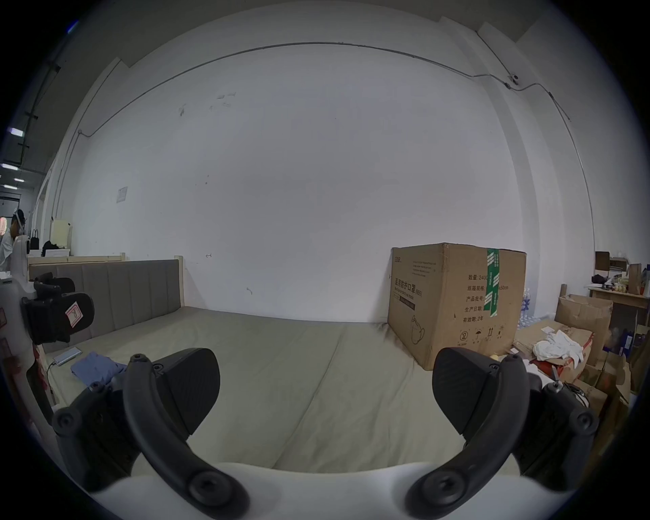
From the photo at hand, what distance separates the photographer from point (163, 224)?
1206 millimetres

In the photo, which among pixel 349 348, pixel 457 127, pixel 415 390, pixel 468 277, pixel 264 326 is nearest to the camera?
pixel 415 390

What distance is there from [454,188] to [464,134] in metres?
0.603

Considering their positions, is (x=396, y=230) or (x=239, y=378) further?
(x=396, y=230)

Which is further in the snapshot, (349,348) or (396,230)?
(396,230)

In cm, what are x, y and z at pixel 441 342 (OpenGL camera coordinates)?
(44.3, -30.9, -59.9)

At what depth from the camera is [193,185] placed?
1.197 meters

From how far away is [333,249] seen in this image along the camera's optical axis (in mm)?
1201

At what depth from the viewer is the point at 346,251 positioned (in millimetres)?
1200

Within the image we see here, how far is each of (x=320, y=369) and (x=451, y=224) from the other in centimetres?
126.4

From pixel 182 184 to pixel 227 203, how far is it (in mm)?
519

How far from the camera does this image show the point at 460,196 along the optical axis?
46.17 inches

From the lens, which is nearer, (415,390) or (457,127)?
(415,390)

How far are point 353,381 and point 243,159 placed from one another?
1466 millimetres

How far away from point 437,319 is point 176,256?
5.455ft

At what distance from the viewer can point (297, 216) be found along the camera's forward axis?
1.197 m

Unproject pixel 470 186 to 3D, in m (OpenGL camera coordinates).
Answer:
(1.158, 0.591, -1.166)

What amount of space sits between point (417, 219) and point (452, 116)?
1131 millimetres

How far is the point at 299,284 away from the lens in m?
1.208

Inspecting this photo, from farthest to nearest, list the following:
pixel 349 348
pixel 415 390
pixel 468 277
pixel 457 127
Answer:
1. pixel 457 127
2. pixel 349 348
3. pixel 468 277
4. pixel 415 390

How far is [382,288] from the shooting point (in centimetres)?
120.4

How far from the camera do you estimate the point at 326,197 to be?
1191 mm

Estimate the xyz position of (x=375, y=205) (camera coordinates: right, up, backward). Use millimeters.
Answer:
(327, 357, -1189)
